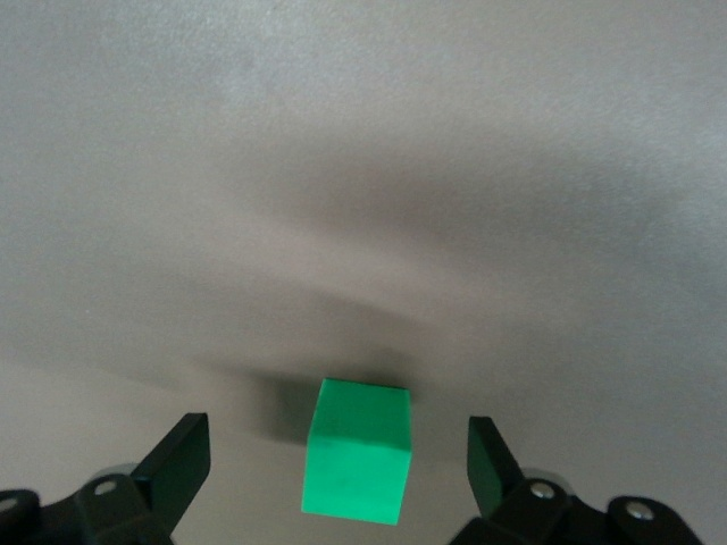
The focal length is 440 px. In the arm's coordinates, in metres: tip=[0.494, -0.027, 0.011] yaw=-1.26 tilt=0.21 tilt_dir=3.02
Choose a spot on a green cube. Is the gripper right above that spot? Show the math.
Green cube: pixel (354, 451)
Where the gripper would land: (339, 443)
Gap right in the picture ≈ 0.008 m
Gap up in the picture ≈ 0.013 m
Picture right, in the arm's axes = (cos(yaw), sin(yaw)) = (cos(-1.26), sin(-1.26)) = (0.306, -0.952)
Picture up, in the arm's axes = (-sin(yaw), cos(yaw)) = (0.952, 0.306)
Move = gap right * picture right + gap up * picture up = 0.008 * (0.306, -0.952) + 0.013 * (0.952, 0.306) = (0.015, -0.004) m
New position = tip + move = (0.494, -0.027) + (0.015, -0.004) = (0.509, -0.031) m
Distance to move = sqrt(0.015^2 + (-0.004)^2) = 0.016 m
Lined up (within 0.02 m)? 0.016 < 0.02, so yes
